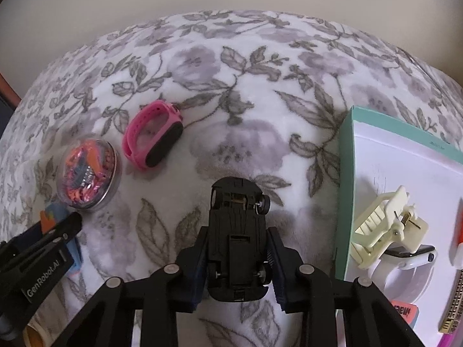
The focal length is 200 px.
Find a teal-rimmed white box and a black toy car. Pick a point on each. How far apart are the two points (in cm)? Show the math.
Teal-rimmed white box: pixel (367, 121), depth ≈ 13.0 cm
Black toy car: pixel (239, 268), depth ≈ 9.5 cm
Difference across the image ≈ 14.1 cm
Depth difference = 13.0 - 9.5 = 3.5 cm
Straight-line distance = sqrt(difference across the image^2 + depth difference^2) = sqrt(14.1^2 + 3.5^2) = 14.5 cm
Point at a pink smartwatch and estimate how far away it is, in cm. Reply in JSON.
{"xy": [144, 152], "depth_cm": 13.9}
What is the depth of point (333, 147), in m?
0.147
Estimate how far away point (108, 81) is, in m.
0.214
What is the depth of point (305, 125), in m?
0.156
